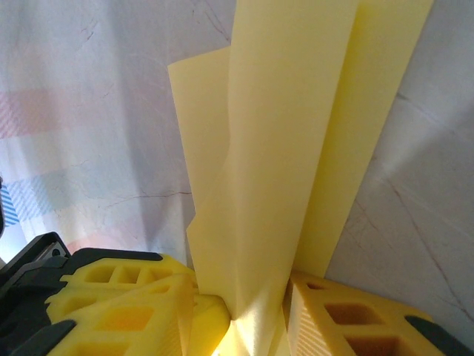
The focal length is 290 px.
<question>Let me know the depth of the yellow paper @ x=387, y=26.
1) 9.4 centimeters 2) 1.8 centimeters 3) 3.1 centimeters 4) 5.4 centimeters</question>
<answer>4</answer>
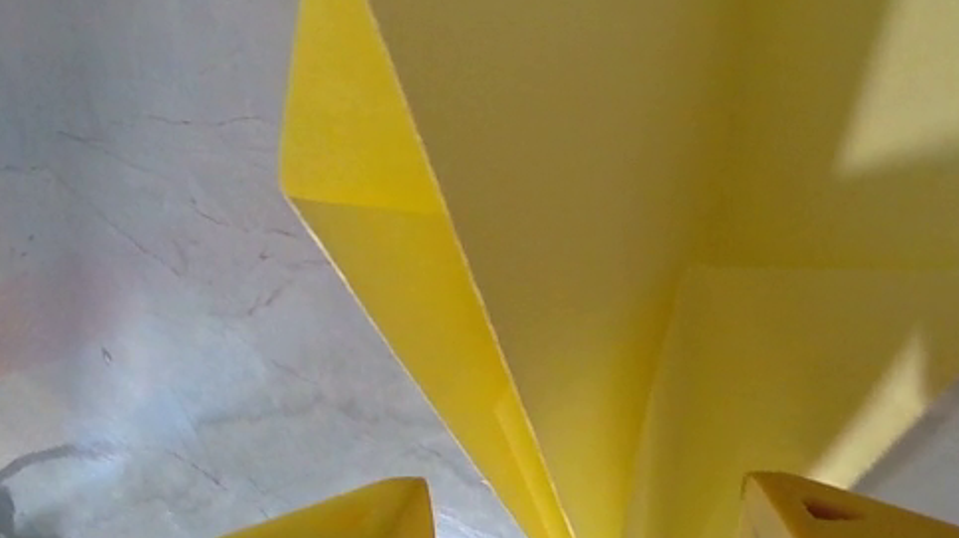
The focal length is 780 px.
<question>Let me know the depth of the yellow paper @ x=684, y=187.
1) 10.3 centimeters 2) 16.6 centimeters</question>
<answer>1</answer>
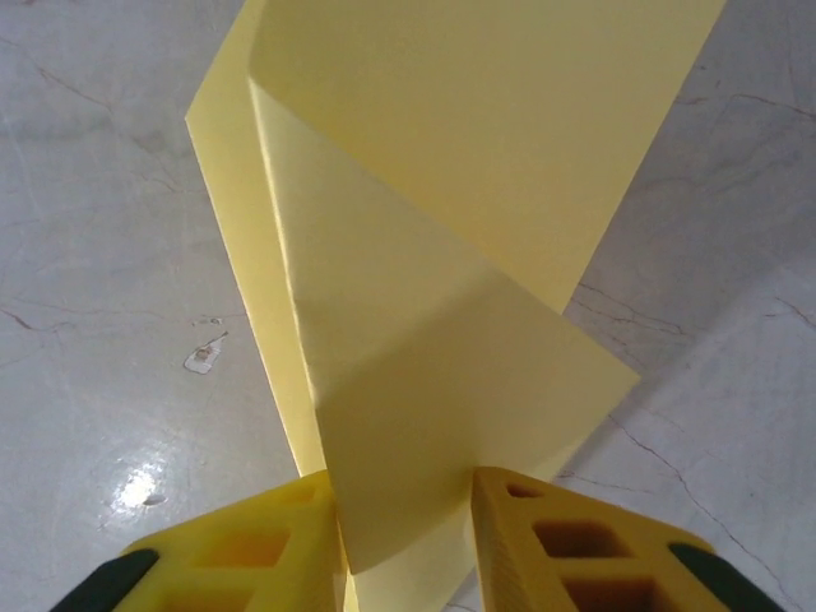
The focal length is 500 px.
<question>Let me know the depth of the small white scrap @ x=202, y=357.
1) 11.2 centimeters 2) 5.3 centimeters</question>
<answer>1</answer>
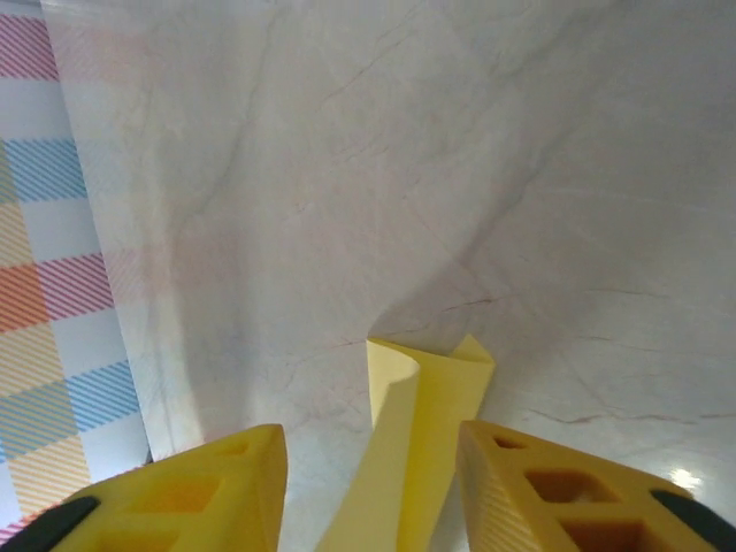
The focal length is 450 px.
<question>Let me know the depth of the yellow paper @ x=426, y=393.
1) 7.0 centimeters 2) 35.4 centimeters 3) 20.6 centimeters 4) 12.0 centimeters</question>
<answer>3</answer>
